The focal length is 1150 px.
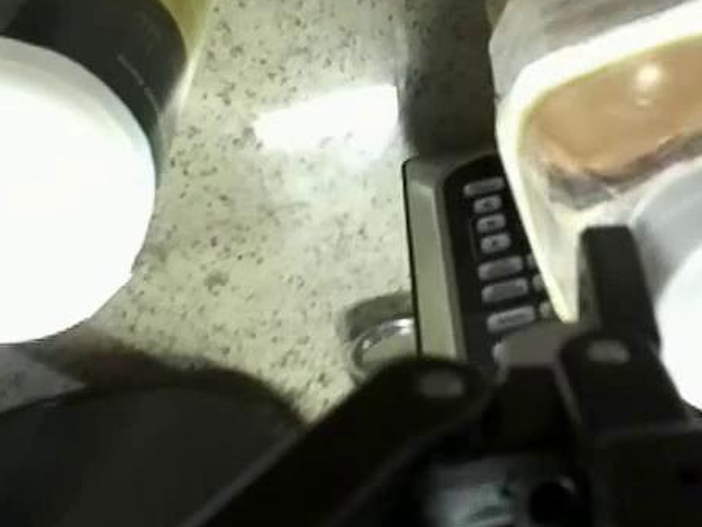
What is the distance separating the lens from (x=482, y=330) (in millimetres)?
400

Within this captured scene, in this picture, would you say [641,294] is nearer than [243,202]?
Yes

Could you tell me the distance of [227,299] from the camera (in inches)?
23.73

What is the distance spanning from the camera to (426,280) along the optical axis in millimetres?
444

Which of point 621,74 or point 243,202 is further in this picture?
point 243,202

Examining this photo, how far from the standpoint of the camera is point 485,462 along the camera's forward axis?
0.118 meters

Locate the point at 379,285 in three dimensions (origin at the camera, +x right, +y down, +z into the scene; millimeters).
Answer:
(16, 11, 600)

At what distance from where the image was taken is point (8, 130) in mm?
323

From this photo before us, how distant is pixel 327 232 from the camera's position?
1.909 feet

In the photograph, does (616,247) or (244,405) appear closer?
(616,247)

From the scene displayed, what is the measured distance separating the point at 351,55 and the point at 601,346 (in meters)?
0.420

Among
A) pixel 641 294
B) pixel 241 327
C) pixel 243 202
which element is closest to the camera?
pixel 641 294

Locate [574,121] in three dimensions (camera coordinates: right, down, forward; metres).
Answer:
(0.039, -0.025, 0.195)

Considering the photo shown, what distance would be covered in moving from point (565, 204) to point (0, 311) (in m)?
0.202

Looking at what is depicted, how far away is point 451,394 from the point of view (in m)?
0.118

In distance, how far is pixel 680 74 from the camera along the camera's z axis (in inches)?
7.51

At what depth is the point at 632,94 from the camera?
0.192 m

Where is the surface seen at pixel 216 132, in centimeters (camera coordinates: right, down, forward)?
(-6.1, -6.2, 55.1)

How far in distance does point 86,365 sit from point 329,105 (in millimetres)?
192

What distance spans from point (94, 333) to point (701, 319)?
0.491m

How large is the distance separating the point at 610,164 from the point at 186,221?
1.331 ft

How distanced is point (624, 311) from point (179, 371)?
506mm

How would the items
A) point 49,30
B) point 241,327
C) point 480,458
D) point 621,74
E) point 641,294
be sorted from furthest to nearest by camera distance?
point 241,327 > point 49,30 > point 621,74 > point 641,294 > point 480,458
